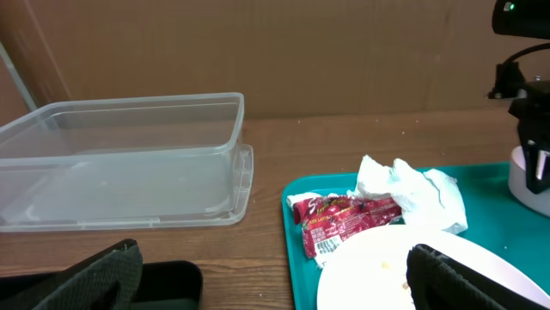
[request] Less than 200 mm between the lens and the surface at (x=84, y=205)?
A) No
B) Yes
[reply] A
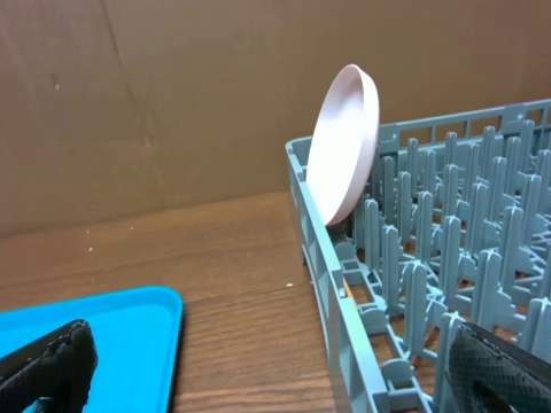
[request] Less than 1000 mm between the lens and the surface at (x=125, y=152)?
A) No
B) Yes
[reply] B
